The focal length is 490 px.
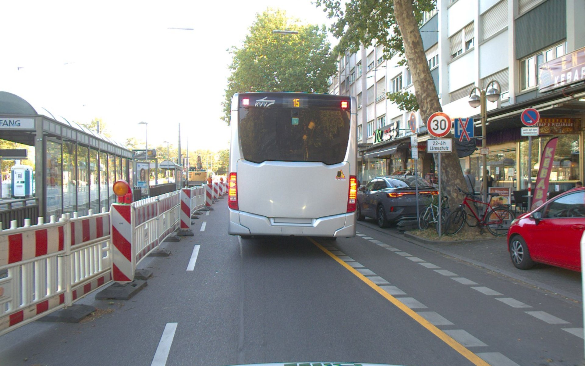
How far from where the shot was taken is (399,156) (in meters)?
34.4

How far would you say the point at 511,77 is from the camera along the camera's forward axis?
759 inches

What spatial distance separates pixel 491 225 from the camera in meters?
12.0

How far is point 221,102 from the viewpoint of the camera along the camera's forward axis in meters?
49.4

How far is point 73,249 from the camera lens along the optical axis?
17.9ft

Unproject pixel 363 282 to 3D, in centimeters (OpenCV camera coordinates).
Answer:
(101, 148, 750)

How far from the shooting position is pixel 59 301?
17.0 feet

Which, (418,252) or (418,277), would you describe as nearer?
(418,277)

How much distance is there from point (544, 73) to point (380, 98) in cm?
2578

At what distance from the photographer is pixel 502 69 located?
67.9ft

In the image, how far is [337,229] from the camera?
30.3 ft

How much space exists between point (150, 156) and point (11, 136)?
75.7 ft

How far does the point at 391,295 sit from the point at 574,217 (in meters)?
3.10

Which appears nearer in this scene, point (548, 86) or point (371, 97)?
point (548, 86)

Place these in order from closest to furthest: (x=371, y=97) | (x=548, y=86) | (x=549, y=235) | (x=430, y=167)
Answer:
(x=549, y=235)
(x=548, y=86)
(x=430, y=167)
(x=371, y=97)

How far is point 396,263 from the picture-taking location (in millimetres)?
9260

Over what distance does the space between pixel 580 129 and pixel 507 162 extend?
6.83 metres

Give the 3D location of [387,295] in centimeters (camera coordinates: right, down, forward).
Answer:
(122, 149, 668)

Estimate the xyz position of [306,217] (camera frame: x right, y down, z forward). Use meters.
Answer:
(0.18, 0.67, 9.23)

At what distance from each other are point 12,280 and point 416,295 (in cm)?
484

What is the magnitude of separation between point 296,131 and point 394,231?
6.72 m

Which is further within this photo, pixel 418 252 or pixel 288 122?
pixel 418 252

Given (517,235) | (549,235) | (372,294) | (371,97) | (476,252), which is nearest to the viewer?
(372,294)
